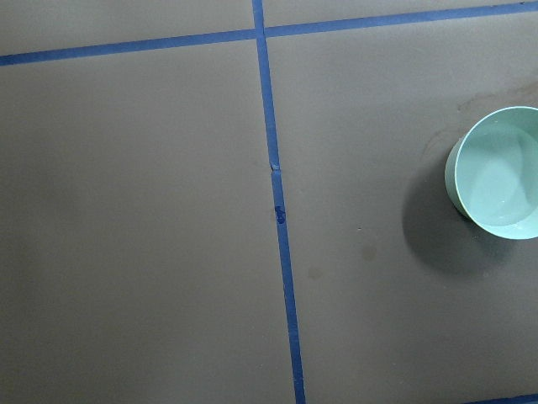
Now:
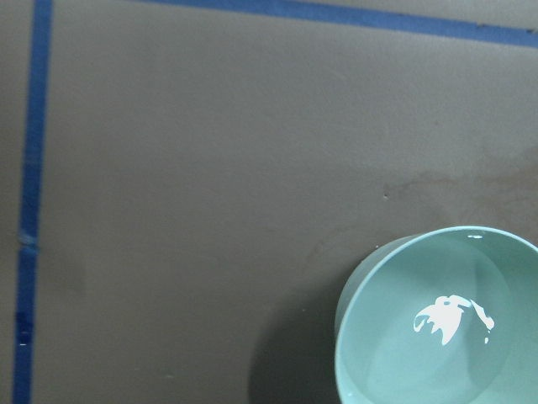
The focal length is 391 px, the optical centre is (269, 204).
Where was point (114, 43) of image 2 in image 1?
[301, 57]
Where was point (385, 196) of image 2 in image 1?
[458, 110]
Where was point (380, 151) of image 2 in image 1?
[450, 86]
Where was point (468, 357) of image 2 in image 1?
[524, 190]
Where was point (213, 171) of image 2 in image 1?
[362, 114]
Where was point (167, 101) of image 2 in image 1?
[333, 82]
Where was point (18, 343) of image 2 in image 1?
[278, 224]
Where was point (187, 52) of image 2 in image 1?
[338, 54]
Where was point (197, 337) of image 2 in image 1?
[370, 205]
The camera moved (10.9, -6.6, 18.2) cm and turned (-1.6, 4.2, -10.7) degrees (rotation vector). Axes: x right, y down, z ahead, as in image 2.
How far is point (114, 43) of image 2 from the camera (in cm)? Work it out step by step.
Match in image 1: (301, 57)
Lens distortion: small
With the camera's turn undone = (301, 57) rotated by (1.6, -4.2, 10.7) degrees = (300, 51)
Parallax in x = 300 − 114 = 186 px
Pixels from centre = 300 − 269 = 31 px
Depth = (focal length × move right − pixels from centre × move ahead) ÷ parallax = (391 × 10.9 − 31 × 18.2) ÷ 186 = (4261.9 − 564.2) ÷ 186 = 3697.7 ÷ 186 = 19.9 cm
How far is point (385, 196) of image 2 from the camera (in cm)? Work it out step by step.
Match in image 1: (458, 110)
Lens distortion: small
With the camera's turn undone = (458, 110) rotated by (1.6, -4.2, 10.7) degrees = (439, 135)
Parallax in y = 135 − 196 = -61 px
Pixels from centre = 135 − 204 = -69 px
Depth = (focal length × move down − pixels from centre × move ahead) ÷ parallax = (391 × (-6.6) − (-69) × 18.2) ÷ (-61) = (-2580.6 − (-1255.8)) ÷ (-61) = -1324.8 ÷ (-61) = 21.7 cm
